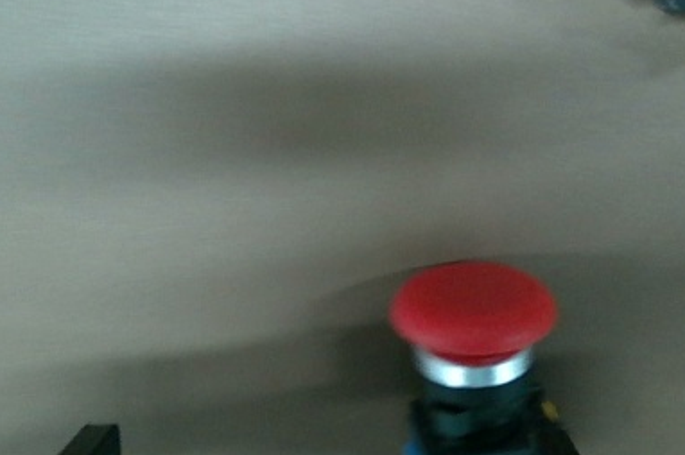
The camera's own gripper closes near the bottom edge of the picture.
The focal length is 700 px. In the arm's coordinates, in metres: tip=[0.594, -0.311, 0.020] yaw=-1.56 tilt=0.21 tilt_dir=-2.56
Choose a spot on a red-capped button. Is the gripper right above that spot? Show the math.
Red-capped button: at (474, 312)
Where the gripper would land: (322, 380)
Offset right in the picture ≈ 0.035 m
Offset up in the picture ≈ 0.029 m
Picture right, in the arm's axes = (cos(yaw), sin(yaw)) = (cos(-1.56), sin(-1.56)) = (0.011, -1.000)
Picture up, in the arm's axes = (-sin(yaw), cos(yaw)) = (1.000, 0.011)
Move = offset right × picture right + offset up × picture up = 0.035 × (0.011, -1.000) + 0.029 × (1.000, 0.011) = (0.029, -0.035) m
Goal = tip + move = (0.594, -0.311) + (0.029, -0.035) = (0.623, -0.346) m
Length of the move = √(0.029² + (-0.035)²) = 0.045 m
Lined up (within 0.02 m)? 0.045 ≥ 0.02, so no
